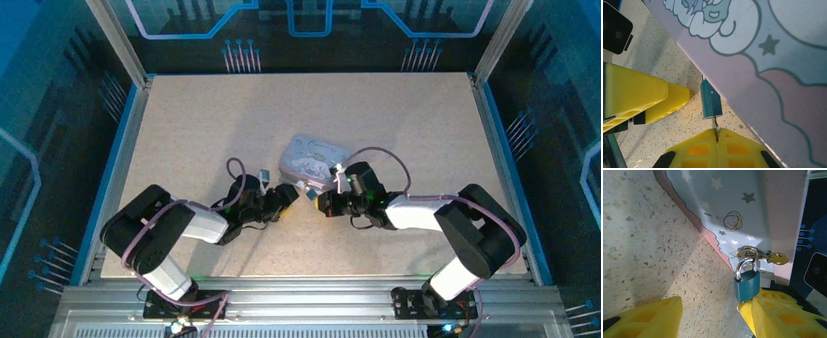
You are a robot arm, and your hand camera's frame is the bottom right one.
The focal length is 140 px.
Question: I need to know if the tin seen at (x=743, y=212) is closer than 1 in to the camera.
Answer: no

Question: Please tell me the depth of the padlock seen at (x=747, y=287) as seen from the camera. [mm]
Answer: Somewhere near 121 mm.

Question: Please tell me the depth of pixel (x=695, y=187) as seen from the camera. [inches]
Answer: Maybe 2.9 in.

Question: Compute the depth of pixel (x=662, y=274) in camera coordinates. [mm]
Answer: Close to 93 mm.

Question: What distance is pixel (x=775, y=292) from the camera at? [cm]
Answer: I'd say 16.5 cm.

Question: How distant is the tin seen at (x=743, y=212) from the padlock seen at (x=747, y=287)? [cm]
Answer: I get 7.1 cm.

